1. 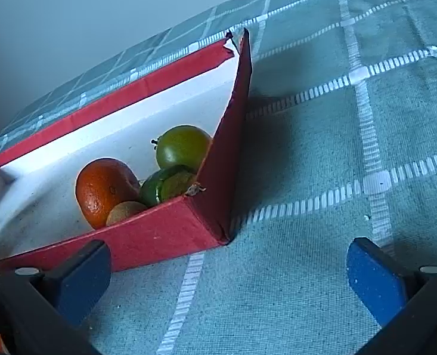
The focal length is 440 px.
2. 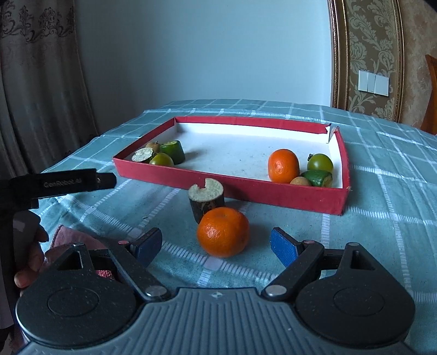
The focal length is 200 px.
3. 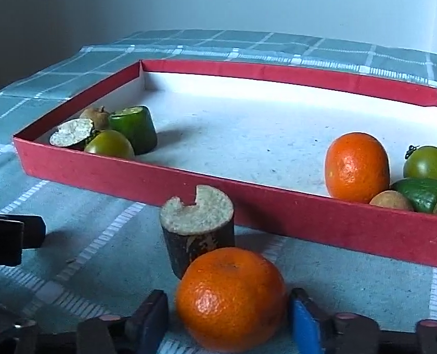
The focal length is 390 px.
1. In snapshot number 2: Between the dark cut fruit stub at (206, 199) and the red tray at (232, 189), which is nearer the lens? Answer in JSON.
{"estimate": "dark cut fruit stub"}
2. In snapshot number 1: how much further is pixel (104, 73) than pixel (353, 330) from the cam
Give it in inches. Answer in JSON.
{"estimate_in": 20.7}
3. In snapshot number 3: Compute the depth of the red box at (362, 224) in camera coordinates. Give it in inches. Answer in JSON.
{"estimate_in": 7.1}
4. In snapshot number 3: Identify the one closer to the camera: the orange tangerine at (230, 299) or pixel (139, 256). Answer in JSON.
{"estimate": "orange tangerine at (230, 299)"}
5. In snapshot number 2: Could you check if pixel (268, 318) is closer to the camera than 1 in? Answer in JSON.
{"estimate": false}
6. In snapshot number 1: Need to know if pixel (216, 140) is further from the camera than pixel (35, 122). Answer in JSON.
{"estimate": false}
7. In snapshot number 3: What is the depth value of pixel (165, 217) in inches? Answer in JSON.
{"estimate_in": 7.0}
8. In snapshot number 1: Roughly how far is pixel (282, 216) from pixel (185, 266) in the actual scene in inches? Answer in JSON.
{"estimate_in": 2.1}
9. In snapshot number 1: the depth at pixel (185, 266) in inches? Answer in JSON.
{"estimate_in": 8.6}
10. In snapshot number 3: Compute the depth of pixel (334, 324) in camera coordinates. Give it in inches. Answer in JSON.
{"estimate_in": 3.7}
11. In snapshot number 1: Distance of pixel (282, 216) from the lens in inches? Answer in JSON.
{"estimate_in": 8.2}
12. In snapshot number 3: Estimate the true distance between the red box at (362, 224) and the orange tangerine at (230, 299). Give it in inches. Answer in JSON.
{"estimate_in": 3.3}
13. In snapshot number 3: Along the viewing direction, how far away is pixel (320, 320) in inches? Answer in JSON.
{"estimate_in": 3.9}
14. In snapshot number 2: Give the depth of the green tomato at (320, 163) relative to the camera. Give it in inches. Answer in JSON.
{"estimate_in": 8.8}
